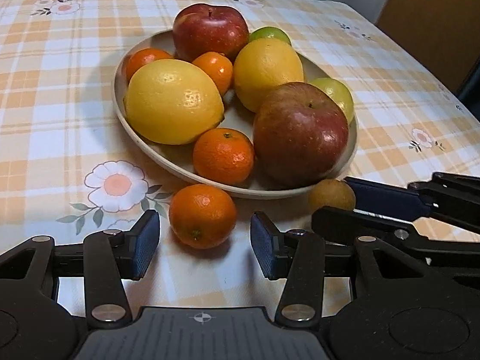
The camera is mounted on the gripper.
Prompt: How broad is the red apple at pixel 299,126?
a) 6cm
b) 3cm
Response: a

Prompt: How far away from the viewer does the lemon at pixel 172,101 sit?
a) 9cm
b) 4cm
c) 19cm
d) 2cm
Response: c

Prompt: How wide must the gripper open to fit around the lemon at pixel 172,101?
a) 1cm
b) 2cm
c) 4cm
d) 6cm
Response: d

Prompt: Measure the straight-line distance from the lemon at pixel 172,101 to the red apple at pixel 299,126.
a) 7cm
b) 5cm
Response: a

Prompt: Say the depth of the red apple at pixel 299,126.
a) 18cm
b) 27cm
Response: a

